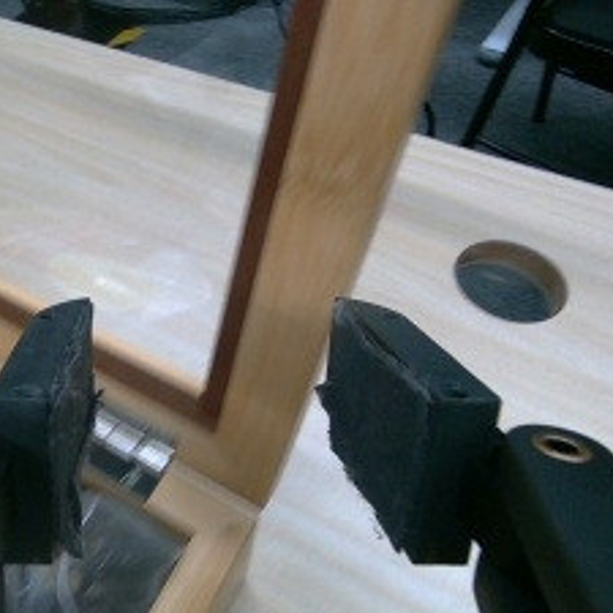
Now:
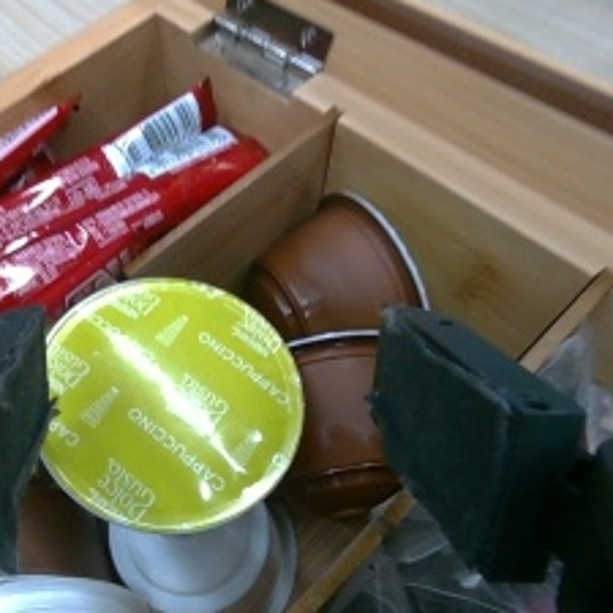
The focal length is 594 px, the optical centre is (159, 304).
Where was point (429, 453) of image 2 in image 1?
on the gripper
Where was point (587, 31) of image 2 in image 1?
[155, 165]
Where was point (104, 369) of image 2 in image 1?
out of view
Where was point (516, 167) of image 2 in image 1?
out of view
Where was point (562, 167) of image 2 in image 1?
out of view
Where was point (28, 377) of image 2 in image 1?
on the gripper
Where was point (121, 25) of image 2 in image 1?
out of view
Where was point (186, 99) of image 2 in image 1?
out of view
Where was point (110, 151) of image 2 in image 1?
out of view
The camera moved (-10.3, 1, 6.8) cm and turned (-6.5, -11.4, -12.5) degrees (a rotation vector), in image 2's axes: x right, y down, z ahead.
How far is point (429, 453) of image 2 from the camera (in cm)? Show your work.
Same point in image 1: it moves with the camera, so can't triangulate
Depth ≈ 7.9 cm
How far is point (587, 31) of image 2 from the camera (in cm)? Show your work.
Same point in image 1: (155, 165)
Lens distortion: small
Corrected for the turn = (155, 165) rotated by (6.5, 11.4, 12.5) degrees = (316, 104)
Parallax in x = 316 - 587 = -271 px
Pixels from centre = 316 - 159 = 157 px
Depth = (focal length * move right - pixels from centre * move ahead) / parallax = (594 * (-10.3) - 157 * 6.8) / (-271) = (-6118.2 - 1067.6) / (-271) = -7185.8 / (-271) = 26.5 cm
